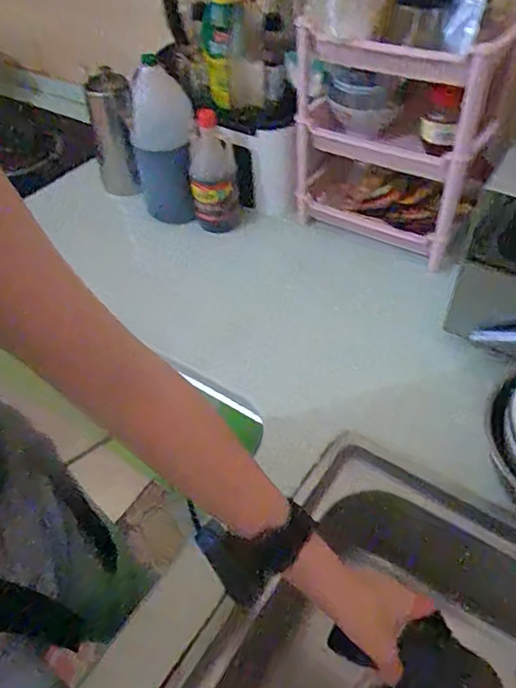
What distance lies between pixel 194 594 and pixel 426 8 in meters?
0.873

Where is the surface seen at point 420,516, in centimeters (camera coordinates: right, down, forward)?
(19.9, 21.1, 65.4)

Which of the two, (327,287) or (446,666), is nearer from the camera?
(446,666)

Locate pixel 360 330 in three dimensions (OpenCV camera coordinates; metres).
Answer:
(0.206, -0.026, 1.075)

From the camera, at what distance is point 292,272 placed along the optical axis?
1095mm

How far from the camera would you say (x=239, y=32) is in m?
0.928

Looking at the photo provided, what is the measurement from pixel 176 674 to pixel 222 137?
2.733 feet

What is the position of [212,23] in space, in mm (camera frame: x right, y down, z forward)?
(-80, -561, 937)

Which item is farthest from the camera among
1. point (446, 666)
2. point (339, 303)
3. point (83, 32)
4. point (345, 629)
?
point (83, 32)

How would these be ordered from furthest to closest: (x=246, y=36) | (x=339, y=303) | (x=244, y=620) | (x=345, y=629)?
(x=339, y=303), (x=246, y=36), (x=244, y=620), (x=345, y=629)

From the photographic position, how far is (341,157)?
922 mm

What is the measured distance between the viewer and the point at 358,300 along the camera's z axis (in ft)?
3.370

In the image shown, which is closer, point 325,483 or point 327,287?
point 325,483

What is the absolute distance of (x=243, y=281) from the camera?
1.161 metres

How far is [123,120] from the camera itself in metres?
1.032

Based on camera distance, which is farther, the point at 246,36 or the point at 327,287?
the point at 327,287

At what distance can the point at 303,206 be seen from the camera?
3.330ft

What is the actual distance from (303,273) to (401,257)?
0.208 metres

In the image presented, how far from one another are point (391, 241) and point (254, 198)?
28.0 centimetres

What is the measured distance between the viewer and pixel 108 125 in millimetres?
1060

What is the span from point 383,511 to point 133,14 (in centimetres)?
108.4

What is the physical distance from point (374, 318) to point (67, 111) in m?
0.885

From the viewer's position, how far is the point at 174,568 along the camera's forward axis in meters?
0.775
